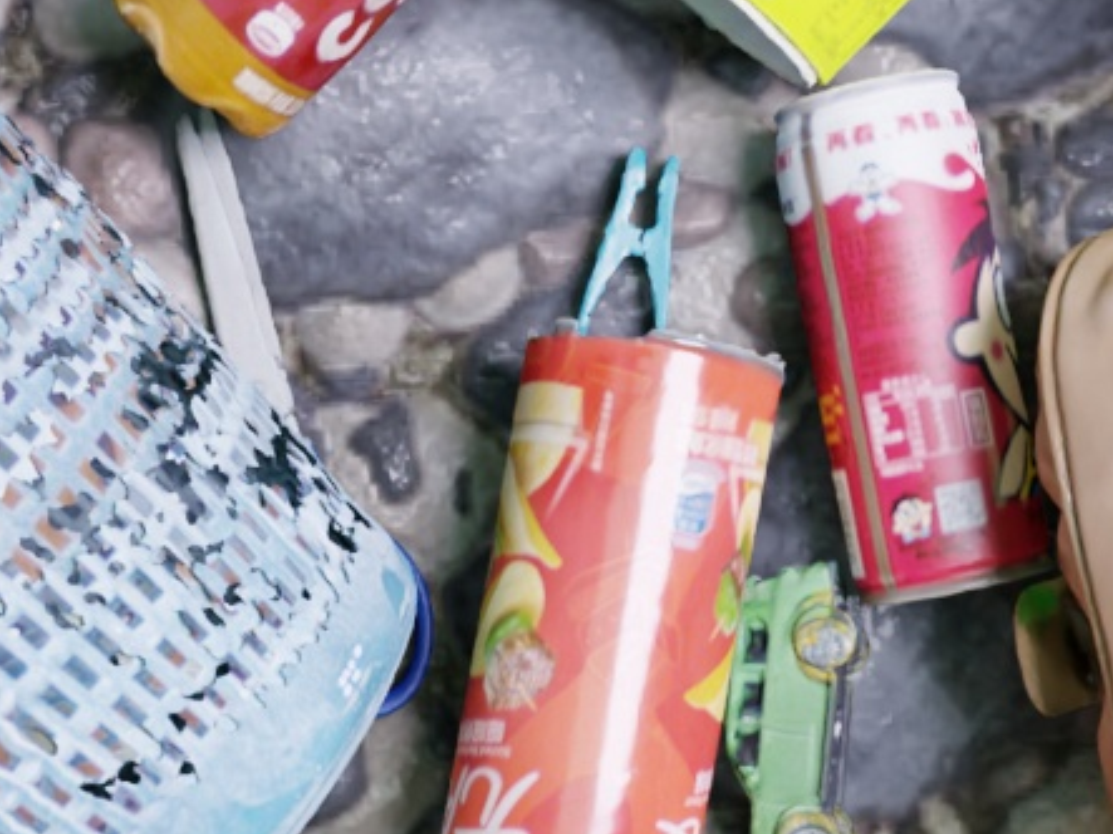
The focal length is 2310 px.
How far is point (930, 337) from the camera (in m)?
0.586
